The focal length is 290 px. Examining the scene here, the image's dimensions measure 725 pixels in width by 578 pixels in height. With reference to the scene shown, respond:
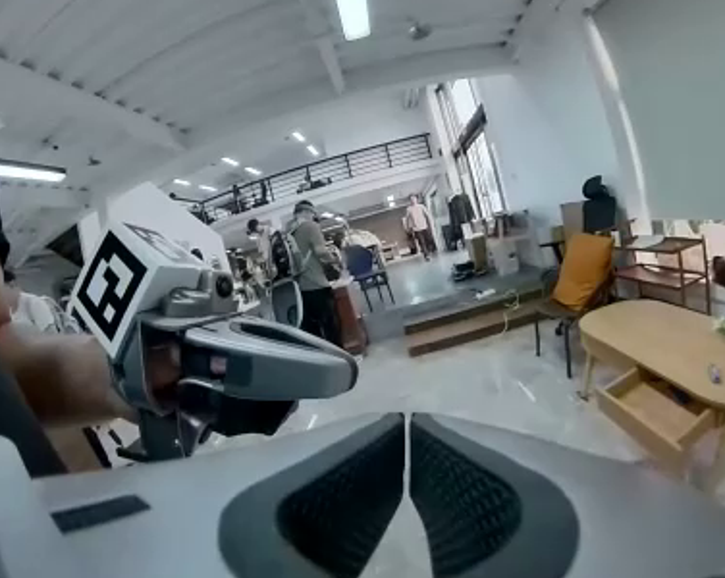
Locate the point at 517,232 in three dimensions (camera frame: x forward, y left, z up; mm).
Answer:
(3155, -1865, 688)

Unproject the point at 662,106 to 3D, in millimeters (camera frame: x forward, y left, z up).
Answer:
(1133, -2011, 1262)

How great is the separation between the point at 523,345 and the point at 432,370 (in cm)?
75.5

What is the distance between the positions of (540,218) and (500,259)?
740mm

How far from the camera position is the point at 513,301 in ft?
8.819

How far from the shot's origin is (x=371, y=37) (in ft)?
6.979

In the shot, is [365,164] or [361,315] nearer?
[361,315]

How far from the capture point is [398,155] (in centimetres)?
437.3

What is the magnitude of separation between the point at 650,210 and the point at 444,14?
8.091 ft

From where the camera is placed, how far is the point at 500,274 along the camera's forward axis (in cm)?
338.7

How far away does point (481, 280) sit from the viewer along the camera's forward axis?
11.347ft

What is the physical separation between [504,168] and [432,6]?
2.566m

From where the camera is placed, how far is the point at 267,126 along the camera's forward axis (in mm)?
2928

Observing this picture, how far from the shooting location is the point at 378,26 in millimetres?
1979

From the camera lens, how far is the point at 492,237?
349.5 cm

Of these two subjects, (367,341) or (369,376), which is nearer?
(369,376)

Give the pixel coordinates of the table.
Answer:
[691, 345]

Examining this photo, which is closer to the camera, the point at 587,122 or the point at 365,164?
the point at 587,122
